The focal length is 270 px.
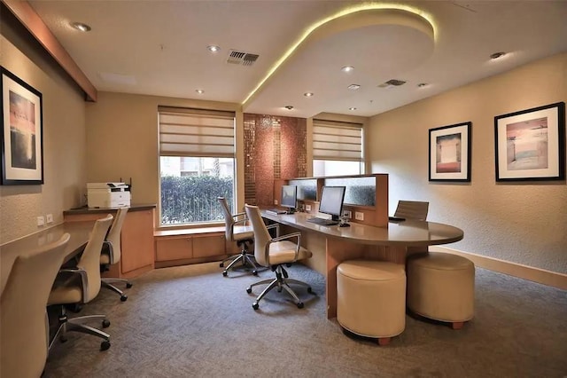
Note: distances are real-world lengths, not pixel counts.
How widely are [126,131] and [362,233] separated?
4.14 meters

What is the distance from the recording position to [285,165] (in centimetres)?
552

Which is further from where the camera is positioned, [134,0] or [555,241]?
[555,241]

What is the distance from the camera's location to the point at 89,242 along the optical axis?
7.01 feet

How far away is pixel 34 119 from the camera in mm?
2637

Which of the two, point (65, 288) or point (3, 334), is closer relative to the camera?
point (3, 334)

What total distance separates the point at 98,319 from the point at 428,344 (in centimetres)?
284

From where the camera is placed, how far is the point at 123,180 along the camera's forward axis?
175 inches

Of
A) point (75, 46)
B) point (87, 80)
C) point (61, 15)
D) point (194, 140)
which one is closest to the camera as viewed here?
point (61, 15)

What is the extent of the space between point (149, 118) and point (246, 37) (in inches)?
104

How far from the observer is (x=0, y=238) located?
2.12m

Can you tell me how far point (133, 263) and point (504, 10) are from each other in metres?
5.00

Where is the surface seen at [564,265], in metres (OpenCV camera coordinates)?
(3.34, 0.91, 3.19)

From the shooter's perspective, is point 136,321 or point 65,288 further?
point 136,321

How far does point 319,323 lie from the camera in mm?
2439

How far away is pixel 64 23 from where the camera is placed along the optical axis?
8.30 feet

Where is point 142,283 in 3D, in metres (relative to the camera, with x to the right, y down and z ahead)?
(-1.83, 1.22, 3.49)

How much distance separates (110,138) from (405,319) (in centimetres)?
479

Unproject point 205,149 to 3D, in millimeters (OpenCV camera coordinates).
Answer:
(-1444, -726, 4957)

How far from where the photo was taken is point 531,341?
2.13m

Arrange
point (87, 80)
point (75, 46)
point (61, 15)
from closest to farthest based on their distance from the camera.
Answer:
1. point (61, 15)
2. point (75, 46)
3. point (87, 80)

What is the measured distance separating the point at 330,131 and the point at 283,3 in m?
3.91

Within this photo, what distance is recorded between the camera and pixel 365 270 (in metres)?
2.20
